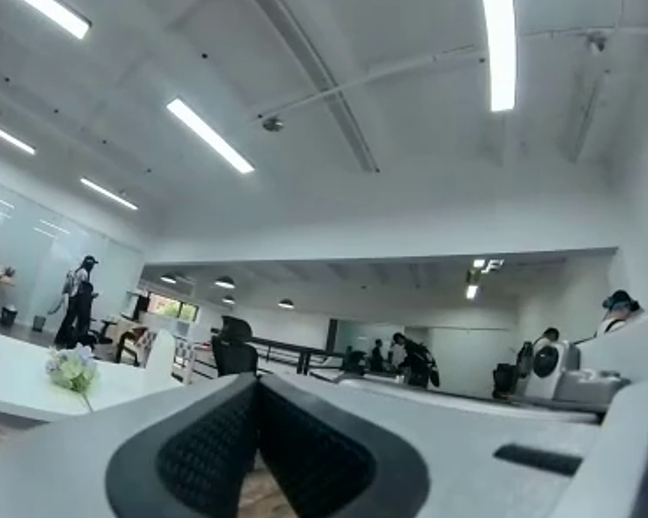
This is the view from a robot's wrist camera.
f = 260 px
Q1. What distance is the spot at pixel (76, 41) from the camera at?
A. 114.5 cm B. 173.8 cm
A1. B. 173.8 cm

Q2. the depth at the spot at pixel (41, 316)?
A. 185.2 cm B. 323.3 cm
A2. B. 323.3 cm

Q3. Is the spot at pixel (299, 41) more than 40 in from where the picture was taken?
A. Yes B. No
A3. A. Yes

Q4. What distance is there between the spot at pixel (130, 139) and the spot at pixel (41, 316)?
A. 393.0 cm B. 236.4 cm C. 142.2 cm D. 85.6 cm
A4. A. 393.0 cm

